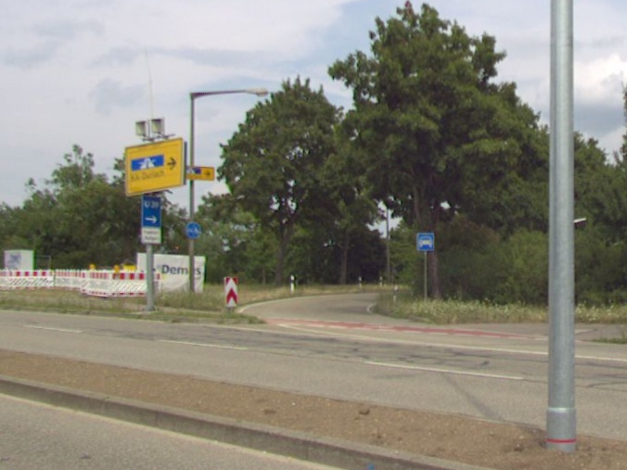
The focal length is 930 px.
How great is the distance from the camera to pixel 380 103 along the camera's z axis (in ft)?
112

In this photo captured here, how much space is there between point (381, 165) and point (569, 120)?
107 ft

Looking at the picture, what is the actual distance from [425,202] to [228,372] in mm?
30662

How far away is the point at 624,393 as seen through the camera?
10047mm

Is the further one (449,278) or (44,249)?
(44,249)

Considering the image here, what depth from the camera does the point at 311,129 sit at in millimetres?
61892

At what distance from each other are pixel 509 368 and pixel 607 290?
18.8 metres

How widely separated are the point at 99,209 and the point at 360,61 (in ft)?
131

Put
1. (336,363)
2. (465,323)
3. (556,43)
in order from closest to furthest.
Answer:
(556,43) → (336,363) → (465,323)

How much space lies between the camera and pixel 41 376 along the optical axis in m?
10.9

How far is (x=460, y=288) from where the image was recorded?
3859 centimetres

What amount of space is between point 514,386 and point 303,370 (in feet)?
10.9

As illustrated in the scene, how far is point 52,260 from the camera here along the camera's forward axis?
7845cm

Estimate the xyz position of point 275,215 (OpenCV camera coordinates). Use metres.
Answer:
(-2.51, -1.32, 67.30)

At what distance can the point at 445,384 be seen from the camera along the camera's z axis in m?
11.0

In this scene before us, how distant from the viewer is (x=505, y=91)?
35938 millimetres

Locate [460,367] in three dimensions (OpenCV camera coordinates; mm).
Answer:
(2151, 1864, 13226)

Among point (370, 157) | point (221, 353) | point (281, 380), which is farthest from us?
point (370, 157)

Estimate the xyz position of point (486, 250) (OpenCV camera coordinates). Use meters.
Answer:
(8.30, 0.72, 43.42)

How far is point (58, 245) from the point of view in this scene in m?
78.7

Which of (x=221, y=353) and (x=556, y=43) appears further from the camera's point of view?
(x=221, y=353)

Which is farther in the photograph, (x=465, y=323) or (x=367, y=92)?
(x=367, y=92)

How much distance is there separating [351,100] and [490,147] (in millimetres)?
6187
